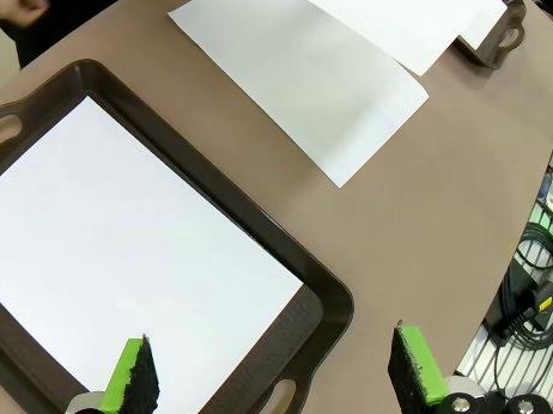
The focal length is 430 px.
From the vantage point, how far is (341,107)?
0.513m

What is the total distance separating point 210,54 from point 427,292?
1.230 feet

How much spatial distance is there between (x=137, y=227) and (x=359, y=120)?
0.291m

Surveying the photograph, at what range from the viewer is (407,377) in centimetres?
12.2

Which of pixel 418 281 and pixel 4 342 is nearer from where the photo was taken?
pixel 4 342

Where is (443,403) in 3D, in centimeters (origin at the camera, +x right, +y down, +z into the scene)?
(4.3, 4.9, 9.6)

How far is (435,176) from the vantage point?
1.725 feet

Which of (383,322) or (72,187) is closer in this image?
(72,187)

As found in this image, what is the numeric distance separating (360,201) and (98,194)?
280mm

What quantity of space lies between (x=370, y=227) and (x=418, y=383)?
0.370 metres

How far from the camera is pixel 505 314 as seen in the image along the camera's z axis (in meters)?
0.656

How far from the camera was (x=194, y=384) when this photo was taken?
36.8 centimetres

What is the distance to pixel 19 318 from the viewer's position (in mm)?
337

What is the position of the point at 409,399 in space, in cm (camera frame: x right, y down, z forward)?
(4.1, 5.7, 11.7)

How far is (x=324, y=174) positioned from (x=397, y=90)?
17.7 centimetres

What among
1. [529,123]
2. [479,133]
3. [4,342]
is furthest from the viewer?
[529,123]

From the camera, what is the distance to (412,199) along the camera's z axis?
50.4 centimetres

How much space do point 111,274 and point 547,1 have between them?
2780 millimetres

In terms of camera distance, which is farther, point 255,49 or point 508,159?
point 508,159

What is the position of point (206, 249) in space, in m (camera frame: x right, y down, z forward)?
(-0.067, 0.041, 0.409)

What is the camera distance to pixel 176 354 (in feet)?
1.218

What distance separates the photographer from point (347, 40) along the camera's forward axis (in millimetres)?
552

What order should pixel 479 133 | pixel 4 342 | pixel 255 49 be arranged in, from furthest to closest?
pixel 479 133 → pixel 255 49 → pixel 4 342
